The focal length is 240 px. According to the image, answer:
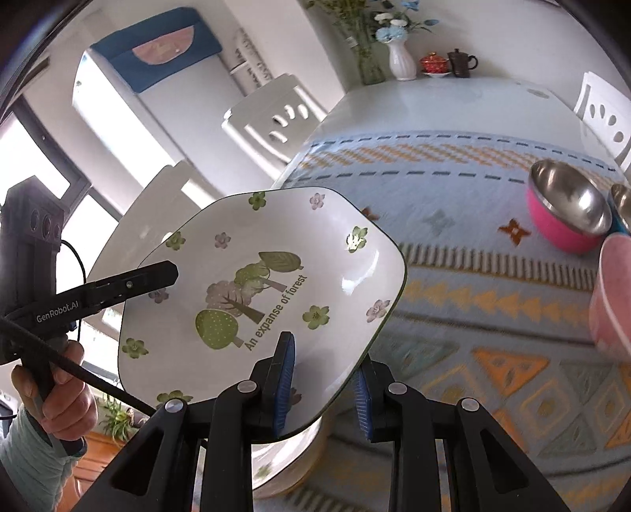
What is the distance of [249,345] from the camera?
144mm

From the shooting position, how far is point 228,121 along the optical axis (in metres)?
0.443

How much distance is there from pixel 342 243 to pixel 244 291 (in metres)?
0.075

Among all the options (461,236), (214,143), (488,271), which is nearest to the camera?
(488,271)

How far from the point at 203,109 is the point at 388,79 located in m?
0.772

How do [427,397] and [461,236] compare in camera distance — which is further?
[461,236]

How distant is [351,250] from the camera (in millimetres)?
150

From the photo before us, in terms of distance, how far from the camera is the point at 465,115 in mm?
365

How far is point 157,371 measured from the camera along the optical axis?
0.424 feet

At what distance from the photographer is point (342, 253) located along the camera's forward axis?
154 millimetres

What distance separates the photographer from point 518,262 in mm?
196

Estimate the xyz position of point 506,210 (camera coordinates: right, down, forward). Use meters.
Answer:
(0.238, -0.088, 0.230)

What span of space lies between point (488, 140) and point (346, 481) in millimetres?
529

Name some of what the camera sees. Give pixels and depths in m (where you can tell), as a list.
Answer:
- bench (454, 110): 0.389 m
- square plate (260, 292): 0.162 m
- patterned cloth (473, 284): 0.210 m
- pink steel-lined bowl (568, 209)

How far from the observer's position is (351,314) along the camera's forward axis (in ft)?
0.417

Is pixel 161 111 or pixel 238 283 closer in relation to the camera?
pixel 238 283

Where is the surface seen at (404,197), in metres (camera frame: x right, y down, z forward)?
(0.118, -0.113, 0.305)

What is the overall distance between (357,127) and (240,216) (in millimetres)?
430
